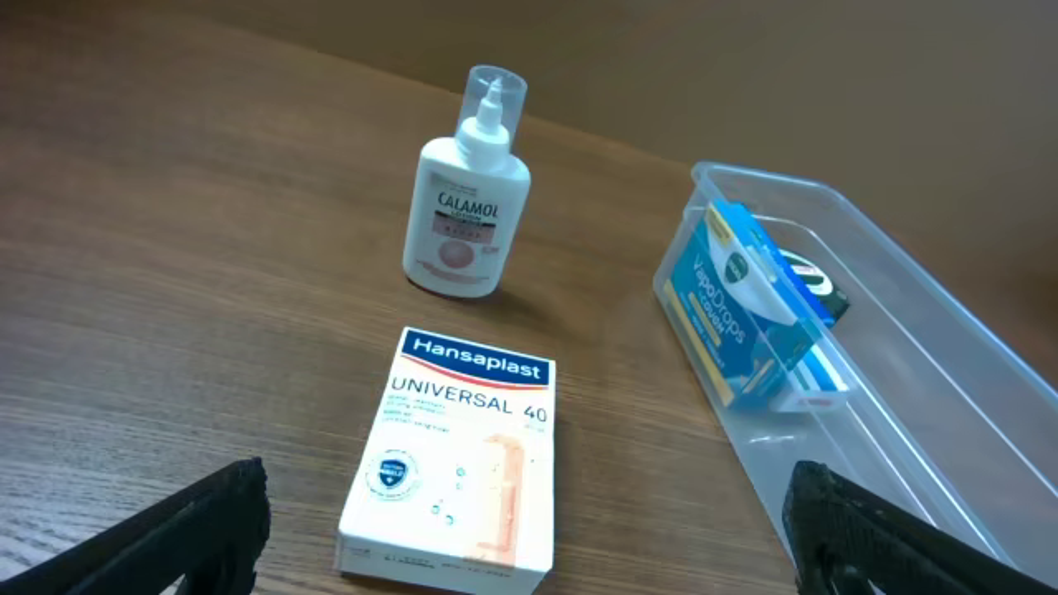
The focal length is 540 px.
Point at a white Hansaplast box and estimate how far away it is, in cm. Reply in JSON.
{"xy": [447, 526], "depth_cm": 20.3}
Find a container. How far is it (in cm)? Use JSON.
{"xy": [938, 435], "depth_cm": 30.2}
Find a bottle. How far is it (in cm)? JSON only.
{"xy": [471, 179], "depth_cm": 28.7}
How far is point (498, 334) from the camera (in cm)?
33.6
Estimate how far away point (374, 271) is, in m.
0.347
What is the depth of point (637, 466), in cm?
29.3
